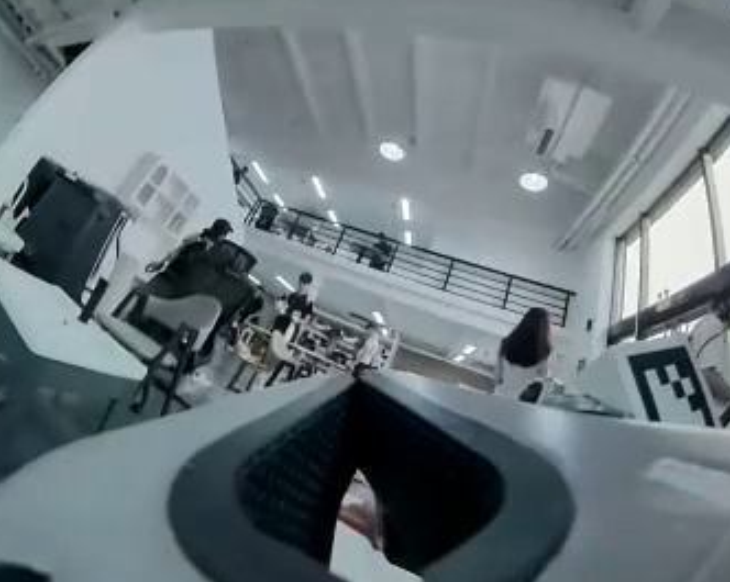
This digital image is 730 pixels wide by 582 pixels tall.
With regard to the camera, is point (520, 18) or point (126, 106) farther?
point (126, 106)

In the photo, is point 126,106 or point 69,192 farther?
point 126,106

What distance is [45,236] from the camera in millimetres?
1682

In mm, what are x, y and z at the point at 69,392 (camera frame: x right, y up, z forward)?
(-763, -313, 710)

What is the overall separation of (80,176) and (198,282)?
1257 millimetres

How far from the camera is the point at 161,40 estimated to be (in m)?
2.41

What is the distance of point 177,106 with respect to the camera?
3087 millimetres

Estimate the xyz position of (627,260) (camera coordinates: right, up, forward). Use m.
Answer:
(4.505, 0.304, 4.945)

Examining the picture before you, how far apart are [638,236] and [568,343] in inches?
90.37

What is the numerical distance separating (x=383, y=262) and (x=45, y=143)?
615.5 cm

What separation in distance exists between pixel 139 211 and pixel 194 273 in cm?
216.3

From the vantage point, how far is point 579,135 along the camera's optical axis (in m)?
4.26

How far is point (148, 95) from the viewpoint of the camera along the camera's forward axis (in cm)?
263.8

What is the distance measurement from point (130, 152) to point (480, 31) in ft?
11.36

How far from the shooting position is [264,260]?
7.23 metres

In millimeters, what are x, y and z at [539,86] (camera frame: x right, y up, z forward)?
(2774, 2991, 4138)

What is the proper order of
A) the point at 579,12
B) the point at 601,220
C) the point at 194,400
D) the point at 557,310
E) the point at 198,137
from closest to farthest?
the point at 579,12 < the point at 194,400 < the point at 198,137 < the point at 601,220 < the point at 557,310

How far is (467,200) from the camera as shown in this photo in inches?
273.88

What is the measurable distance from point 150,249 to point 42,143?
2050 millimetres

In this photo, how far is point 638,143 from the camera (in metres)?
3.51

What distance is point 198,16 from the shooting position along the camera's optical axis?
1590 millimetres

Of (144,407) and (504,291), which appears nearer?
(144,407)

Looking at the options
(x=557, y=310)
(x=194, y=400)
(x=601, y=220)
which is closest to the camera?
(x=194, y=400)
